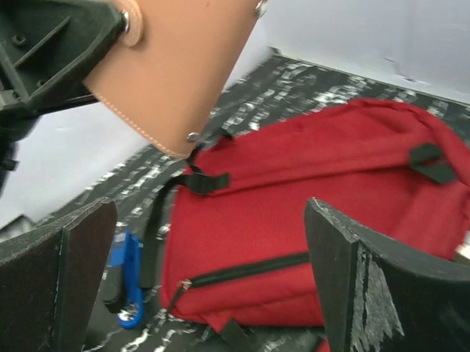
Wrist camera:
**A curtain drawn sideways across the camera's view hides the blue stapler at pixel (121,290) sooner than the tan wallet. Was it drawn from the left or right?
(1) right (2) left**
(2) left

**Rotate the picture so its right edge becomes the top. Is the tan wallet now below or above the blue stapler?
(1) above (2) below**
(1) above

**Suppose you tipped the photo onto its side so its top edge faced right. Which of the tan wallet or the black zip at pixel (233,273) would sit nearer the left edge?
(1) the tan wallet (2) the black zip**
(2) the black zip

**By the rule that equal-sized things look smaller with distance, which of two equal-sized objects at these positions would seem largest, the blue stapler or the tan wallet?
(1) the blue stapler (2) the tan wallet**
(2) the tan wallet

